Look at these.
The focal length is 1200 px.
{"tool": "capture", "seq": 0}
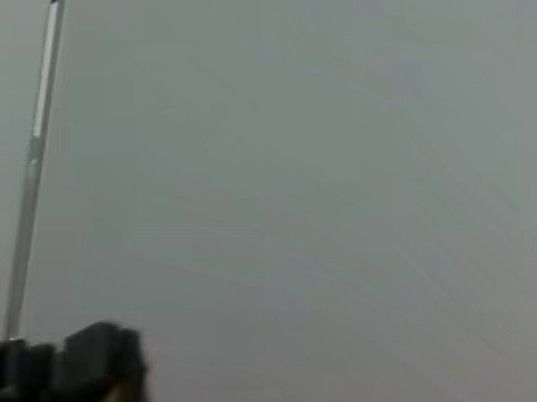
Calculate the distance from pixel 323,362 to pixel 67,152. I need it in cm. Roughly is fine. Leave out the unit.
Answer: 22
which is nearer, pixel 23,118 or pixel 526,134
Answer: pixel 23,118
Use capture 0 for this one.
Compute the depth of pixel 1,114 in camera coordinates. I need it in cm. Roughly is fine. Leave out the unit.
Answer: 73
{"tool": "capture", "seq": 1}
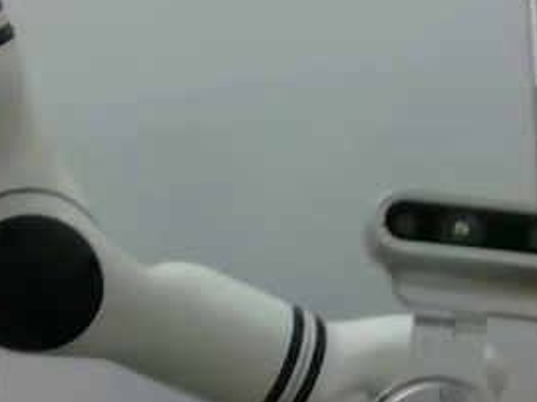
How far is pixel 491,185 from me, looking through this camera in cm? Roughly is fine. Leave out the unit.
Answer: 76
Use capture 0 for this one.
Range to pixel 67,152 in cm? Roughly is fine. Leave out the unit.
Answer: 74
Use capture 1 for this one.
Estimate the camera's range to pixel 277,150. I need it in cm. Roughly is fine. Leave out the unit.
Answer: 78
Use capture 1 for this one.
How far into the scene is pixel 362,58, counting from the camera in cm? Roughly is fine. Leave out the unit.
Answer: 77
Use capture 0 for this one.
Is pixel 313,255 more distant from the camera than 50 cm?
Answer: yep
